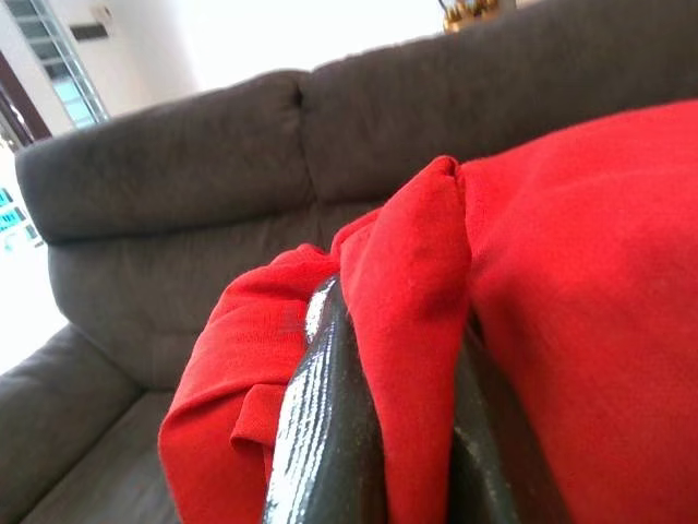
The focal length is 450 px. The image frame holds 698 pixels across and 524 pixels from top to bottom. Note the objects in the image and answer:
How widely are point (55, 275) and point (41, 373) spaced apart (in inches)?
7.82

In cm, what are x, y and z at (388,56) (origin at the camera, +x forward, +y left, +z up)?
(55.7, -4.7, 25.8)

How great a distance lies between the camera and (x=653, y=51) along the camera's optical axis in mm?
452

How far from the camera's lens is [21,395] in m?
0.800

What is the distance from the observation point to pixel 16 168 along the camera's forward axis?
2.844 ft

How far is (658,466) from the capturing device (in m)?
0.060

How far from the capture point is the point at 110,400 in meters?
0.841

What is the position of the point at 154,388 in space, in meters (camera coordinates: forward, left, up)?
(0.863, 0.388, -0.251)

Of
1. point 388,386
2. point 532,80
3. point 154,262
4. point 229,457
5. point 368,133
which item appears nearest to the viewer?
point 388,386

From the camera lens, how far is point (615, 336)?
66mm

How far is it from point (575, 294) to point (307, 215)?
2.079ft

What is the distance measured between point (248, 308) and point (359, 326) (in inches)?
2.68

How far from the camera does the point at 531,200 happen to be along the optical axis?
9.2 centimetres

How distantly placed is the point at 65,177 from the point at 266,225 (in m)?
0.405

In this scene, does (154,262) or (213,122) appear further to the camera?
(154,262)

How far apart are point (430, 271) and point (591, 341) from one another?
0.098ft

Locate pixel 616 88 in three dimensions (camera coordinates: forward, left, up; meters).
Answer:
(0.471, -0.284, 0.184)

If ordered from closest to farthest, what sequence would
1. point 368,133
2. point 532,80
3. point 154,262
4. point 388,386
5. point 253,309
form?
point 388,386, point 253,309, point 532,80, point 368,133, point 154,262

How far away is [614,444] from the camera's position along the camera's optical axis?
0.062 m

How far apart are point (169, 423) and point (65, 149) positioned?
0.883m

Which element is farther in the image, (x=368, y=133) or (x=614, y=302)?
(x=368, y=133)

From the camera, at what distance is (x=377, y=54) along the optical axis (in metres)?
0.570

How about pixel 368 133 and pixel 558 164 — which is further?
pixel 368 133
